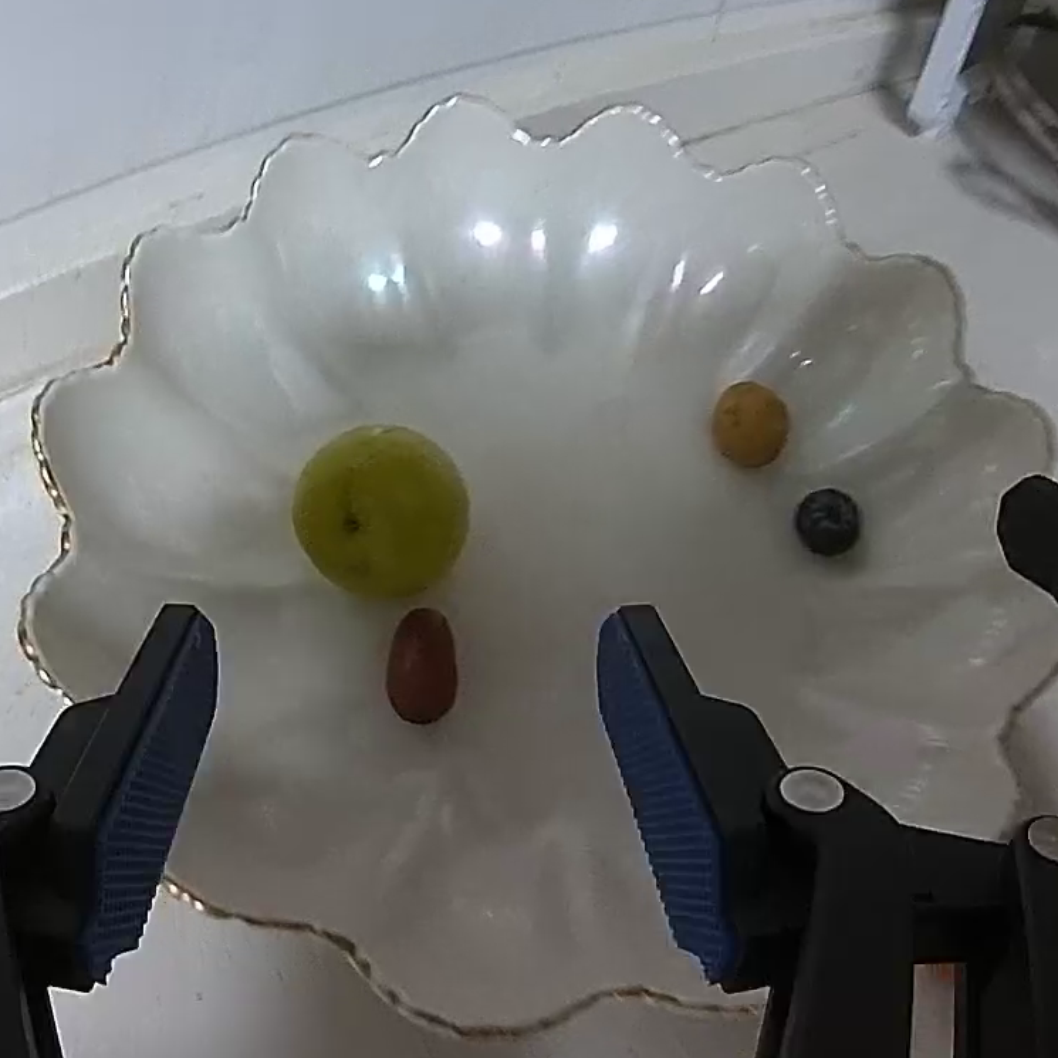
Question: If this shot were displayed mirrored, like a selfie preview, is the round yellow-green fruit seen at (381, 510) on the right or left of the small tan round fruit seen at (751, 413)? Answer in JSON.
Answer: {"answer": "right"}

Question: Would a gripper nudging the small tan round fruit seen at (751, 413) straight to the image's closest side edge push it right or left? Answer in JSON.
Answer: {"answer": "right"}

